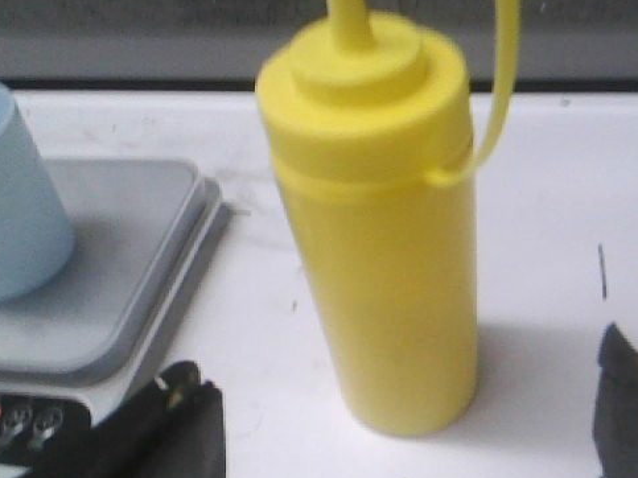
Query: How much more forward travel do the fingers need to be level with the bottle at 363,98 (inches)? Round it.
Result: 3 inches
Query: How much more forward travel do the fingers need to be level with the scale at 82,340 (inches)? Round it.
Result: 6 inches
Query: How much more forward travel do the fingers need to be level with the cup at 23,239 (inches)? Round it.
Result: 7 inches
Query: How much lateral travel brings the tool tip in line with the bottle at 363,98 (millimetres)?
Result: 10 millimetres left
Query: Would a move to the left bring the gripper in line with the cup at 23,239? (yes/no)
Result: yes
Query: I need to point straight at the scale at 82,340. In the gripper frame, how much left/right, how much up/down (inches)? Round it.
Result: 5 inches left; 3 inches down
